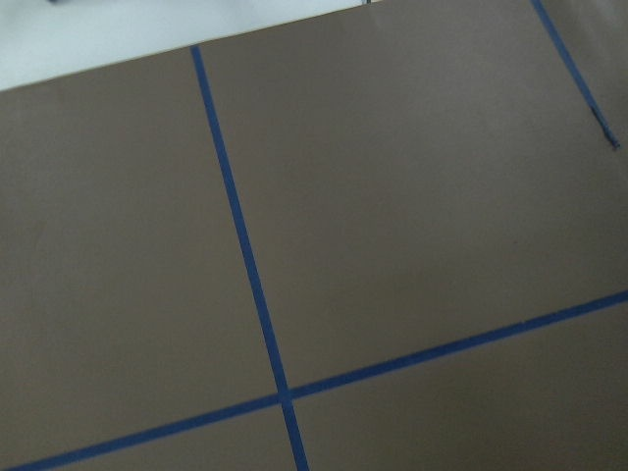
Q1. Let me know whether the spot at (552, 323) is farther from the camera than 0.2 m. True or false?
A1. True.

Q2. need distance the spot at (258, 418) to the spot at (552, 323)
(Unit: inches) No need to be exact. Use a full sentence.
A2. The Euclidean distance from the spot at (258, 418) to the spot at (552, 323) measures 11 in.

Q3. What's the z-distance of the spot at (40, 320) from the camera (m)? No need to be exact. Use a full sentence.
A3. From where the picture was taken, the spot at (40, 320) is about 0.43 m away.

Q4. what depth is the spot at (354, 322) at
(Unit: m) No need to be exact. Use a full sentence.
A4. From the lens, the spot at (354, 322) is about 0.43 m away.

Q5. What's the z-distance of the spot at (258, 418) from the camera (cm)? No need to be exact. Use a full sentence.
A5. Looking through the camera, the spot at (258, 418) is about 41 cm away.

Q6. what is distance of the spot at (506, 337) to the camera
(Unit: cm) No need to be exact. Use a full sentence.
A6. The spot at (506, 337) appears at a camera distance of 43 cm.

